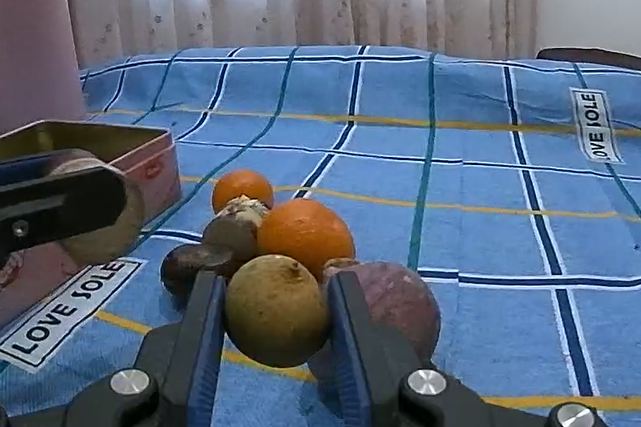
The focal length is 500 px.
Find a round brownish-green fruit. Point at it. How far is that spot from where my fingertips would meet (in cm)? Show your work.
Where the fingertips would meet: at (275, 294), depth ≈ 12.9 cm
Round brownish-green fruit: at (276, 318), depth ≈ 10.6 cm
Ahead = object depth − fingertip depth = 10.6 − 12.9 = -2.3 cm
Right of the fingertips ≈ 0.0 cm
Down from the fingertips ≈ -0.1 cm
Total distance = √(ahead² + right² + down²) = √((-2.3)² + 0.0² + (-0.1)²) = 2.3 cm
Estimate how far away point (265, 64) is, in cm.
54.6
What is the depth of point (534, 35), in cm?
228.0
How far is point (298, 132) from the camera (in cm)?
46.1
